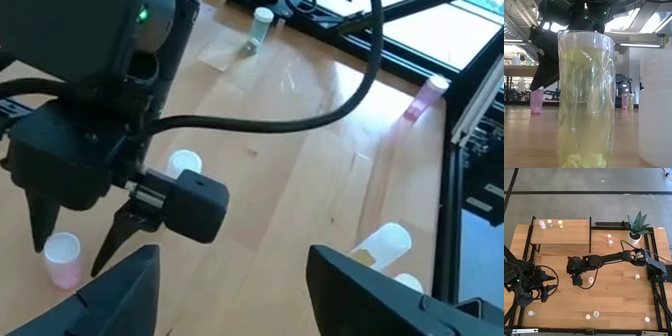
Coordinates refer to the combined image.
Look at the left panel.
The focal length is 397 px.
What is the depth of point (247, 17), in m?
0.659
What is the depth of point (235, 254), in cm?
40.5
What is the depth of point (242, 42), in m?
0.618
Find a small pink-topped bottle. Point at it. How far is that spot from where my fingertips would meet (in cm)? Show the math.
Where the fingertips would meet: pixel (232, 268), depth ≈ 11.0 cm
Small pink-topped bottle: pixel (61, 259), depth ≈ 30.1 cm
Forward = object depth - fingertip depth = 30.1 - 11.0 = 19.1 cm
Right of the fingertips ≈ -11.2 cm
Down from the fingertips ≈ 2.7 cm
Distance = sqrt(forward^2 + right^2 + down^2) = sqrt(19.1^2 + (-11.2)^2 + 2.7^2) = 22.3 cm
